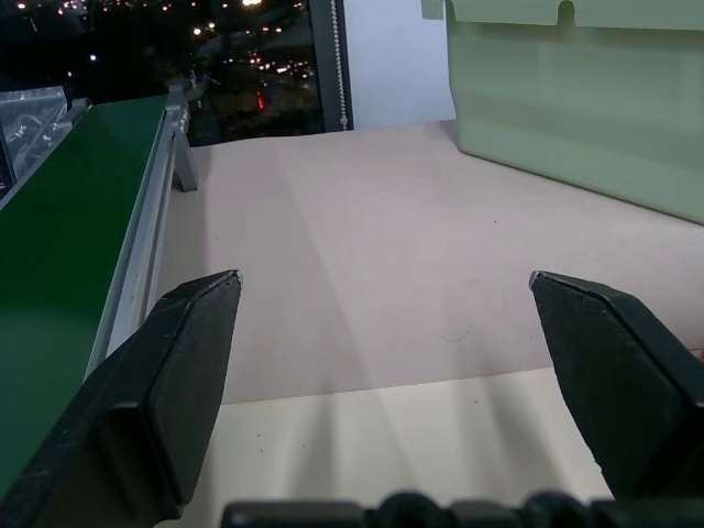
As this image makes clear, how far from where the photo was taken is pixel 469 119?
0.381 metres

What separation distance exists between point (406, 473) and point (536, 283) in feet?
0.310

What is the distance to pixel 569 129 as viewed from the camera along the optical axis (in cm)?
30.9

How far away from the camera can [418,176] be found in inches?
15.15

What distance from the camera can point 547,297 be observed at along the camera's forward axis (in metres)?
0.097

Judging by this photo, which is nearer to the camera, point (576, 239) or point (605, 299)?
point (605, 299)

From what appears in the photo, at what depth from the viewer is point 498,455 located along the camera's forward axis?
0.160m

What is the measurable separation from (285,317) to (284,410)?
0.063 metres

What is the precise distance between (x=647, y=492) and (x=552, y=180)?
322 mm

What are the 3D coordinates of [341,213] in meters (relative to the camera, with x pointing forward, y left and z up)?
(0.338, 0.007, 0.039)

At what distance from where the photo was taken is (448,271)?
10.30 inches

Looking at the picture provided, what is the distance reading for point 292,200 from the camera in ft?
1.200

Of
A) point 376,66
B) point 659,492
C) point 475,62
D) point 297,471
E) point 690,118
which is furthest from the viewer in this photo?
point 376,66

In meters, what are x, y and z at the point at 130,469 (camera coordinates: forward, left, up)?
(0.061, 0.031, -0.029)

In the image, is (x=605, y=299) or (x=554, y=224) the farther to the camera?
(x=554, y=224)

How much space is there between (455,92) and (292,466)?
0.330 m

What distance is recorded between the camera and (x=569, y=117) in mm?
305

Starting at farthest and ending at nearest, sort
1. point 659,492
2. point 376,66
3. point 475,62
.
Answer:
point 376,66 > point 475,62 > point 659,492

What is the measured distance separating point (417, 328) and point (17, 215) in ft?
0.702

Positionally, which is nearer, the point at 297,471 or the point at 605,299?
the point at 605,299

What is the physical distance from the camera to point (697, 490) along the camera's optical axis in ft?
0.199

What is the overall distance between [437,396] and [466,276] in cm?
9.1

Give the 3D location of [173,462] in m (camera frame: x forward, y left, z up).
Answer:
(0.064, 0.026, -0.030)
